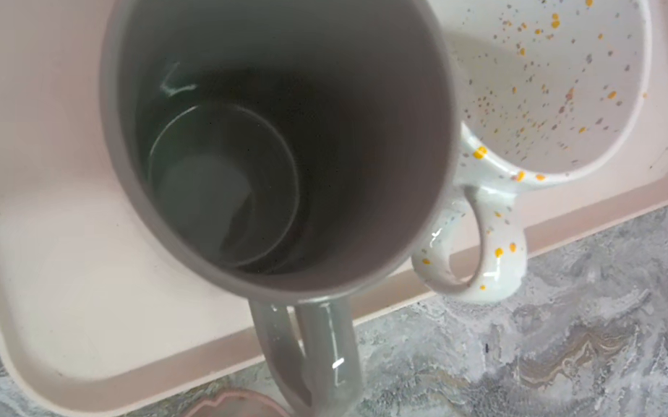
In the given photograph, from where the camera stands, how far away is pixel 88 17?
20.0 cm

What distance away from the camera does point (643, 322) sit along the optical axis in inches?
11.75

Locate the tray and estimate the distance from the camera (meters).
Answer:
(13, 107), 0.186 meters

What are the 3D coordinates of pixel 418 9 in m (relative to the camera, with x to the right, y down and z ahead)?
(0.019, -0.042, 0.120)

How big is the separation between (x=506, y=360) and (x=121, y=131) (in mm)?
233

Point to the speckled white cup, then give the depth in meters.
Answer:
(538,16), 0.206 meters

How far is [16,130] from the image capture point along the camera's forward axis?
0.610 feet

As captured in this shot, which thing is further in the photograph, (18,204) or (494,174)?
(18,204)

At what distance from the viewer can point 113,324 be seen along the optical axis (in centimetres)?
19.1

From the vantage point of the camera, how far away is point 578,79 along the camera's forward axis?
0.641ft

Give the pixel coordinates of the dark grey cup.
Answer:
(275, 92)

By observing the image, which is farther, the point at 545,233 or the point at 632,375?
the point at 632,375

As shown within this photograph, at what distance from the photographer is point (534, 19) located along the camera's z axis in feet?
0.68

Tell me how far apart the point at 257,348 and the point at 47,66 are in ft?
0.44

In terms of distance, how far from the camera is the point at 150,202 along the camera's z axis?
0.311 ft

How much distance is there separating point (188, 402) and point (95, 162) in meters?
0.10

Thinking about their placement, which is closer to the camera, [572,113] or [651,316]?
[572,113]

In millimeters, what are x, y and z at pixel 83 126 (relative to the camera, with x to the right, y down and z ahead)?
(-100, -30, 195)

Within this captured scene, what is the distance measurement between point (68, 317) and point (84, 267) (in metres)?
0.02

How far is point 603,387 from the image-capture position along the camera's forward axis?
11.15 inches
